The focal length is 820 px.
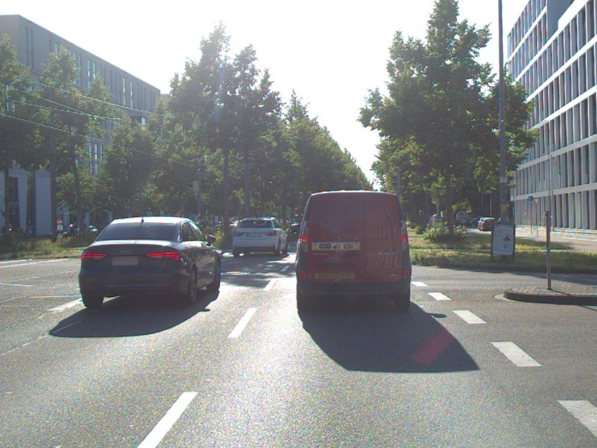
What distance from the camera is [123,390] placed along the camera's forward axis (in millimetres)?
7254

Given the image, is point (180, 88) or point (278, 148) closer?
point (180, 88)

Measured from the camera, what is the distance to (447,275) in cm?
2003

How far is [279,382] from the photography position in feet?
24.1

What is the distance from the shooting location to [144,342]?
9.83 meters

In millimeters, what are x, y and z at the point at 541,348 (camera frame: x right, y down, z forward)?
(2644, 1302, 8757)

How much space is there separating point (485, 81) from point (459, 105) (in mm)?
4057

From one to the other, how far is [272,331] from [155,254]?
2.74 metres

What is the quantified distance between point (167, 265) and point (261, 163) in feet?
101

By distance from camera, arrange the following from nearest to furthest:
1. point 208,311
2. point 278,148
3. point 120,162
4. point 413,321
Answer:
point 413,321, point 208,311, point 278,148, point 120,162

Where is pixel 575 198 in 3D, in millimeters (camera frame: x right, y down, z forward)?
(22898, -1993, 65994)

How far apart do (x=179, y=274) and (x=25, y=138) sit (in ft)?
112

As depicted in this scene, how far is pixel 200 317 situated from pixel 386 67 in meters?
30.1

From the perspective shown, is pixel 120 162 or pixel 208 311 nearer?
pixel 208 311

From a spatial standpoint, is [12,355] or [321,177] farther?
[321,177]

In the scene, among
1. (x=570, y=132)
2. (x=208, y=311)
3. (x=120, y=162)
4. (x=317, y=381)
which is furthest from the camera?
(x=570, y=132)

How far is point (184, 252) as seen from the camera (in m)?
13.1

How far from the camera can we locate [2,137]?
4131cm

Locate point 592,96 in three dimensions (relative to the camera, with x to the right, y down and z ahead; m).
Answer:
(22.39, -9.31, 60.65)

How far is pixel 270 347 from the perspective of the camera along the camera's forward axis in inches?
366

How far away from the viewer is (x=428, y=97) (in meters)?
40.2

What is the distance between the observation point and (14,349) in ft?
31.4

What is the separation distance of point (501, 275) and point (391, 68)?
22.4 meters
